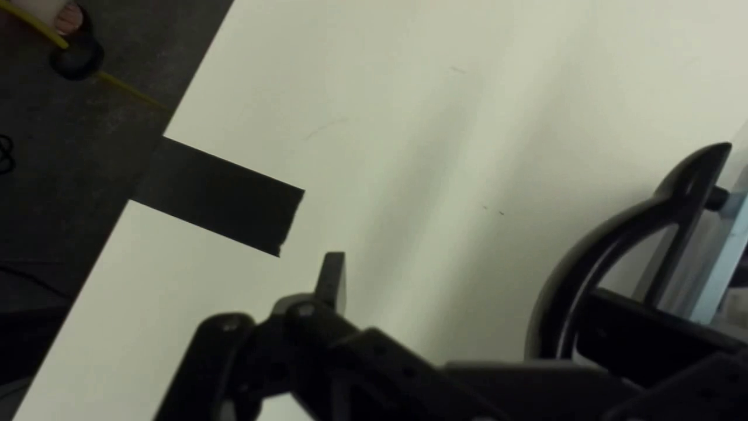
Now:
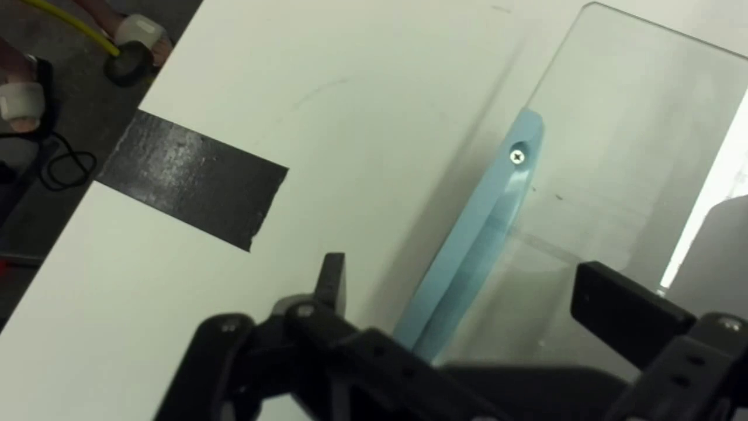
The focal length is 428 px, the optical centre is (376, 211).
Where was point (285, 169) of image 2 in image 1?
[302, 191]
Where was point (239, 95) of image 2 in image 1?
[255, 128]
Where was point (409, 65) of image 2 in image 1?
[394, 110]
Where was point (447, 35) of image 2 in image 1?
[422, 89]
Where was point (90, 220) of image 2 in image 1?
[126, 232]
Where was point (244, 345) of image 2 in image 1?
on the gripper
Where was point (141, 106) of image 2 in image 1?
[166, 133]
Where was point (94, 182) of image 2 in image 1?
[130, 200]
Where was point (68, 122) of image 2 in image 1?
out of view
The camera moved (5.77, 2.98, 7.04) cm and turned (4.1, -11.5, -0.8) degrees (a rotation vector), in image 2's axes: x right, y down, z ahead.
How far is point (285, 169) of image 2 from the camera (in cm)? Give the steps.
Match in image 1: (302, 191)
Lens distortion: small
Corrected for the turn = (302, 191) rotated by (-4.1, 11.5, 0.8) degrees = (389, 221)
Disparity in x = 389 - 285 = 104 px
Pixels from centre = 389 - 376 = 13 px
Depth = (focal length × move right - pixels from centre × move ahead) / disparity = (428 × 5.77 - 13 × 7.04) / 104 = (2469.56 - 91.52) / 104 = 2378.04 / 104 = 22.9 cm
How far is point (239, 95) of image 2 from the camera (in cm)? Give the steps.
Match in image 1: (255, 128)
Lens distortion: small
Corrected for the turn = (255, 128) rotated by (-4.1, 11.5, 0.8) degrees = (346, 161)
Disparity in x = 346 - 239 = 107 px
Pixels from centre = 346 - 376 = -30 px
Depth = (focal length × move right - pixels from centre × move ahead) / disparity = (428 × 5.77 - (-30) × 7.04) / 107 = (2469.56 - (-211.2)) / 107 = 2680.76 / 107 = 25.1 cm
